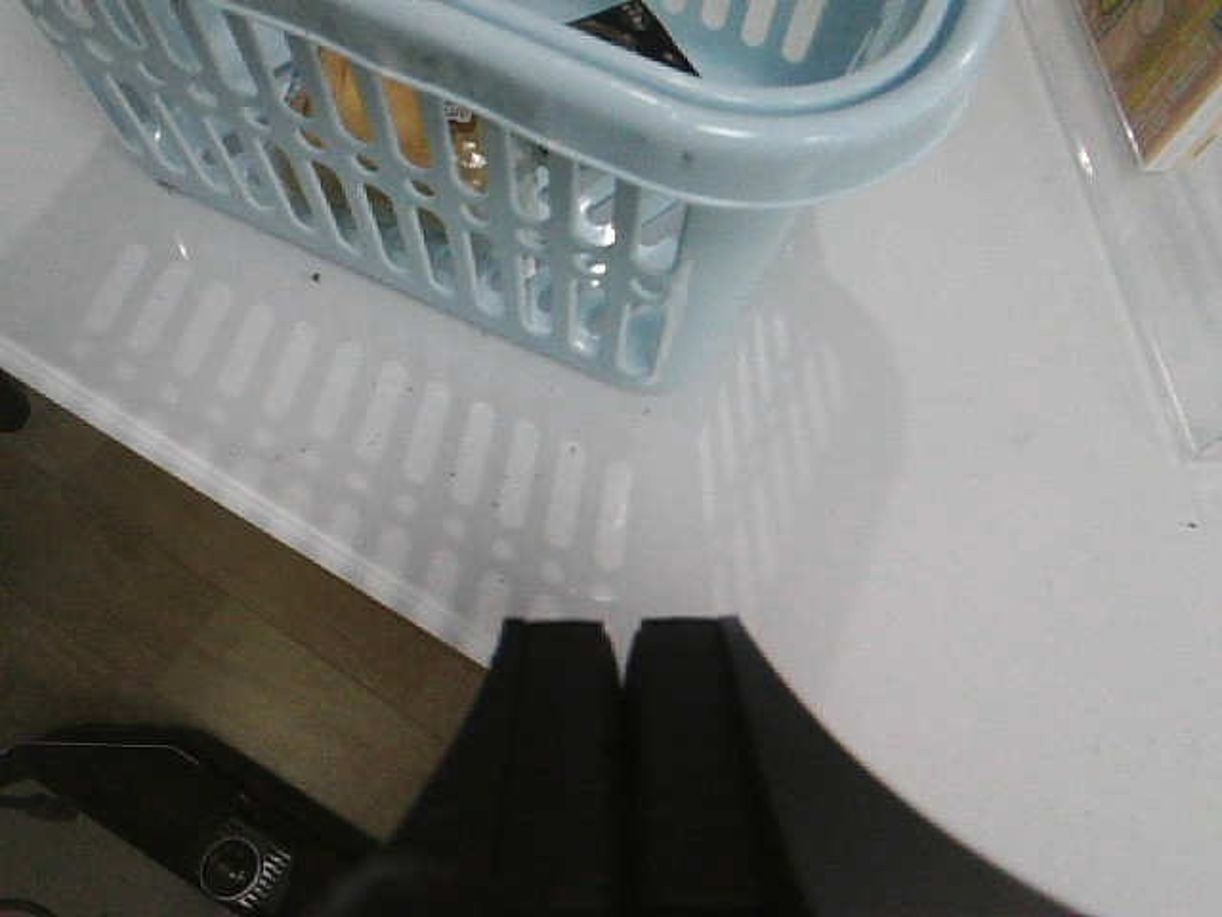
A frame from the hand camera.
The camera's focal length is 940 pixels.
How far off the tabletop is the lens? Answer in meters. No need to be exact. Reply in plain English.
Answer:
The camera is at 0.33 metres.
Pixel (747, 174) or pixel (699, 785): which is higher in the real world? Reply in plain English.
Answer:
It's pixel (699, 785).
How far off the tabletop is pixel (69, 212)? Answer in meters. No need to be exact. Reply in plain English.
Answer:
Its height is 0.00 metres.
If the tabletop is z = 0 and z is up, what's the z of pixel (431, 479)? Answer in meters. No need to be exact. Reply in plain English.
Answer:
It's 0.00 metres up.
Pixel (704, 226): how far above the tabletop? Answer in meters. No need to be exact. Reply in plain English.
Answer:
It's 0.13 metres up.
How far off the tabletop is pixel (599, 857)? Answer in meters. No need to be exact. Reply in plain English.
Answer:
Its height is 0.25 metres.
